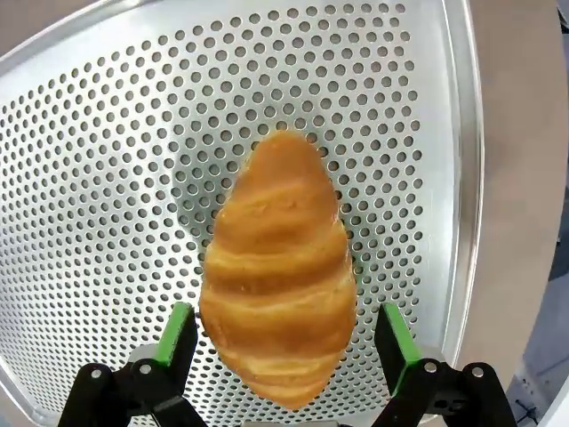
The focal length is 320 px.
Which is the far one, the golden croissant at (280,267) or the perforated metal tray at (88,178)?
Looks like the perforated metal tray.

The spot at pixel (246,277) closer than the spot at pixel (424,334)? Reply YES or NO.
YES

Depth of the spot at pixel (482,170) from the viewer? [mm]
Roughly 134 mm from the viewpoint.

